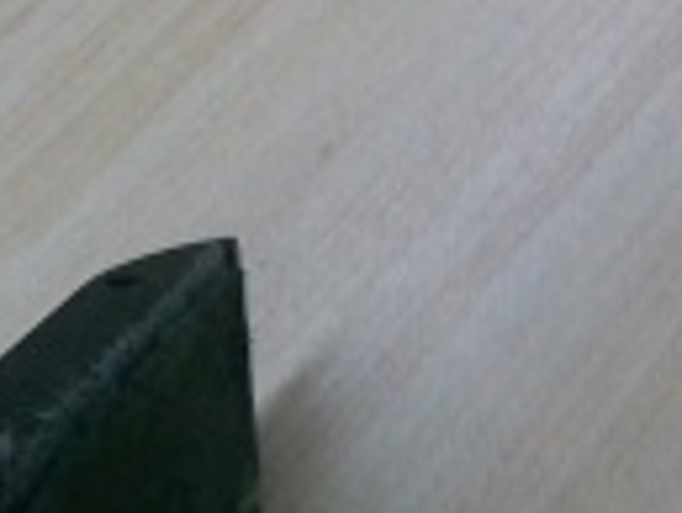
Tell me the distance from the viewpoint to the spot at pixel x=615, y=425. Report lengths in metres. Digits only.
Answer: 0.104
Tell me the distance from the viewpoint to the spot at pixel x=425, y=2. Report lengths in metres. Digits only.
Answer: 0.127
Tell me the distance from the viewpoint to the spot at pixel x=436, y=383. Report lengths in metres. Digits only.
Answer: 0.109
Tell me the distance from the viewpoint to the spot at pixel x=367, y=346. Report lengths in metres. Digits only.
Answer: 0.112
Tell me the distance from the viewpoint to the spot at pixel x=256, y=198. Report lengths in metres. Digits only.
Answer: 0.121
